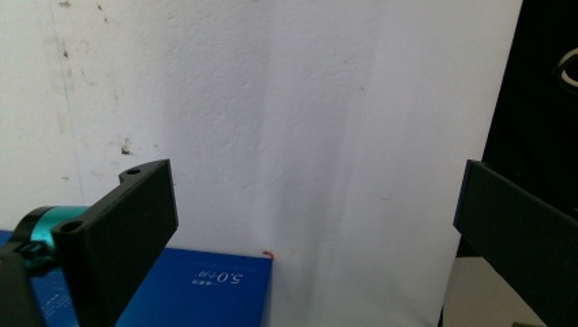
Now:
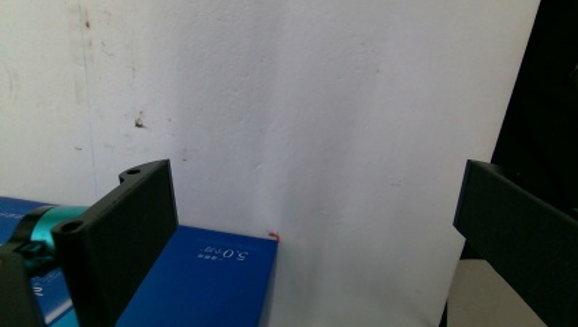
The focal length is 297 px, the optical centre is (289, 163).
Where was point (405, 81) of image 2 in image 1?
[390, 96]
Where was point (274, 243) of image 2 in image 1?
[269, 261]
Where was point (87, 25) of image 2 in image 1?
[66, 55]
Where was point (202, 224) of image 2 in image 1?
[196, 246]
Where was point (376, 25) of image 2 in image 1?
[358, 42]
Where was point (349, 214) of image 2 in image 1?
[342, 229]
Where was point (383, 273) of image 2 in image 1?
[379, 284]
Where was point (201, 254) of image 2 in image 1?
[195, 279]
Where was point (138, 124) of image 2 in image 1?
[124, 151]
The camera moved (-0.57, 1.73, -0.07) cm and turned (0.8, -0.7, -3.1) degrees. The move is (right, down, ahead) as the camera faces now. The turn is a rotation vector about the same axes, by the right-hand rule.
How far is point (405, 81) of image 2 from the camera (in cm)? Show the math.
Same point in image 1: (390, 96)
Lens distortion: small
Without the rotation = (390, 96) rotated by (-0.8, 0.7, 3.1) degrees = (397, 106)
Shift in y = 106 - 81 = 25 px
Pixels from centre = 106 - 163 = -57 px
Depth = (focal length × move down - pixels from centre × move ahead) / shift = (297 × 1.73 - (-57) × (-0.07)) / 25 = (513.81 - 3.99) / 25 = 509.82 / 25 = 20.4 cm
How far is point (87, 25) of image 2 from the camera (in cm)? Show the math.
Same point in image 1: (66, 55)
Lens distortion: small
Without the rotation = (66, 55) rotated by (-0.8, 0.7, 3.1) degrees = (79, 49)
Shift in y = 49 - 25 = 24 px
Pixels from centre = 49 - 163 = -114 px
Depth = (focal length × move down - pixels from centre × move ahead) / shift = (297 × 1.73 - (-114) × (-0.07)) / 24 = (513.81 - 7.98) / 24 = 505.83 / 24 = 21.1 cm
